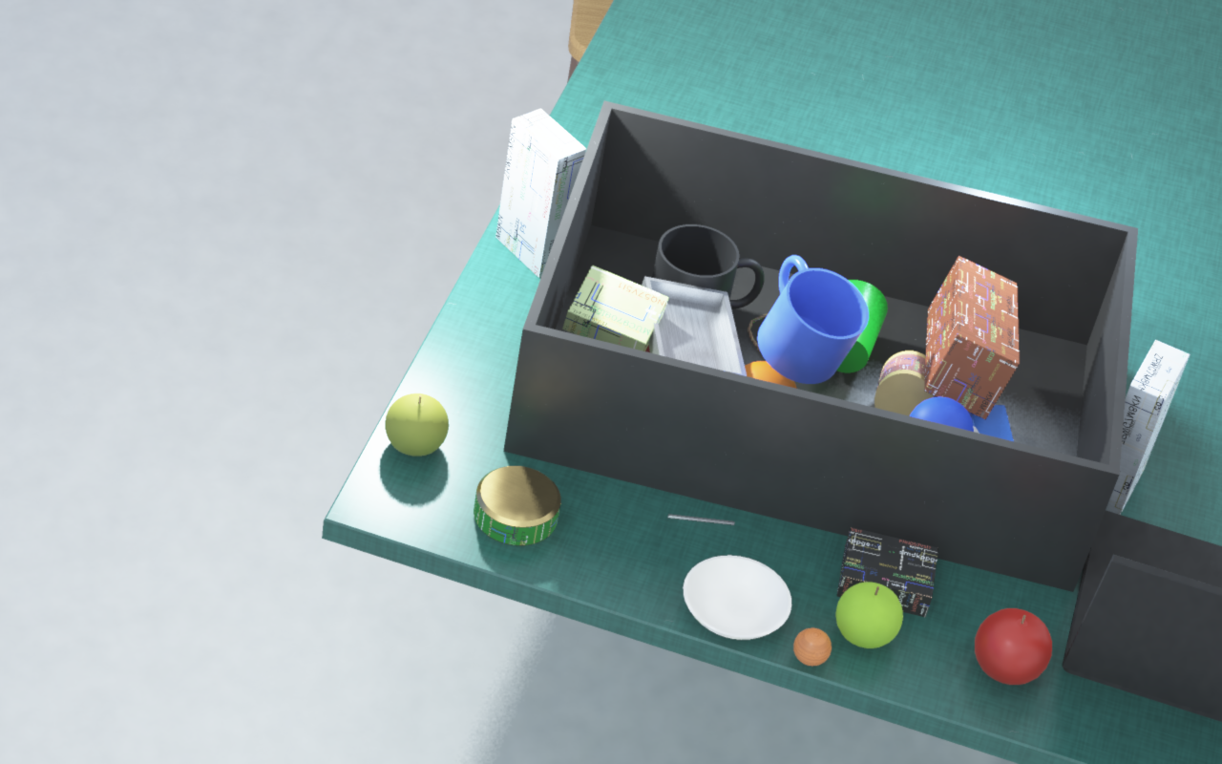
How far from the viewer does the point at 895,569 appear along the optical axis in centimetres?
253.4

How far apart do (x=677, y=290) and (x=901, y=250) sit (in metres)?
0.292

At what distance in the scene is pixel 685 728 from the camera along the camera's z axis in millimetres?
3306

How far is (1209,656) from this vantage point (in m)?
2.399

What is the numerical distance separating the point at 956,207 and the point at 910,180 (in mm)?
60

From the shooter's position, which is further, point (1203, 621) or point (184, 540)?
point (184, 540)

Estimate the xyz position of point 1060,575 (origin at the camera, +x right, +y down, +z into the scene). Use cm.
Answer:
(45.5, 19.6, 257.8)

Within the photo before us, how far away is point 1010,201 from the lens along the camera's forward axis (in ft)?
9.098

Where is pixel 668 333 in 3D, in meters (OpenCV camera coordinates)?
(0.060, -0.050, 2.657)

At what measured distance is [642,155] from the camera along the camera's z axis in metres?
2.828

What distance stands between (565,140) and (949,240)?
17.44 inches

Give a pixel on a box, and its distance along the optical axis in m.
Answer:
(972,337), 2.570 m

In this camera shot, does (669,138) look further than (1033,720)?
Yes

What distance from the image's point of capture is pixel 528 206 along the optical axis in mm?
2796

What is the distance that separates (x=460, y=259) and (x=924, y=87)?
3.193 feet

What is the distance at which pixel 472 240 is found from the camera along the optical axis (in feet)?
13.011

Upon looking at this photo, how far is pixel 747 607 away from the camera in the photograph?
2.504 meters

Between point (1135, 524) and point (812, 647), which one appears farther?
point (1135, 524)
